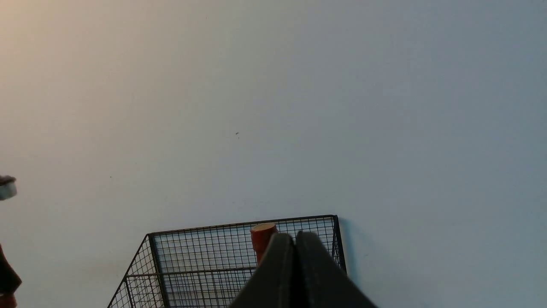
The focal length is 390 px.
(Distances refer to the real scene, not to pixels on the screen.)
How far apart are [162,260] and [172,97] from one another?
310 millimetres

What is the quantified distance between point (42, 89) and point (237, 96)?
0.365 metres

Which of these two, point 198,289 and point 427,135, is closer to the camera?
point 427,135

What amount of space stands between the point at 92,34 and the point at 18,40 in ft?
0.508

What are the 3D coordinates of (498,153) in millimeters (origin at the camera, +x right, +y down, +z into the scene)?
(298, -10, 536)

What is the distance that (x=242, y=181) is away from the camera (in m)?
0.637

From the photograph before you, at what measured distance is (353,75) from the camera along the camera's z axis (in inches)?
21.83

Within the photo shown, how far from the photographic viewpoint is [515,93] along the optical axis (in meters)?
0.515

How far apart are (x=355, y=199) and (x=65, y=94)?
1.727 ft

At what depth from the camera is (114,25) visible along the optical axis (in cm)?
62.3

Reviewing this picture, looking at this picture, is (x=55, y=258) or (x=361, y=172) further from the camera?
(x=55, y=258)

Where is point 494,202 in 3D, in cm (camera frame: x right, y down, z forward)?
(30.2, 5.9, 55.4)

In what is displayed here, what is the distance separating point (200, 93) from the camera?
61.4 centimetres

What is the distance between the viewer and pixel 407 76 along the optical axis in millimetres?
539

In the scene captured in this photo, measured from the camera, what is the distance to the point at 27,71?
685 mm

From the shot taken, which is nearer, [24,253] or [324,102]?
[324,102]

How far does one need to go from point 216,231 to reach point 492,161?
448 mm

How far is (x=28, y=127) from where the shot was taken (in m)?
0.713

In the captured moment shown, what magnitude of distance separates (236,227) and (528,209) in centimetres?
44.4

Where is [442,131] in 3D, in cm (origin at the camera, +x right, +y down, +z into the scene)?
(22.5, -4.2, 54.5)

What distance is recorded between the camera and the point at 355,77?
554 millimetres
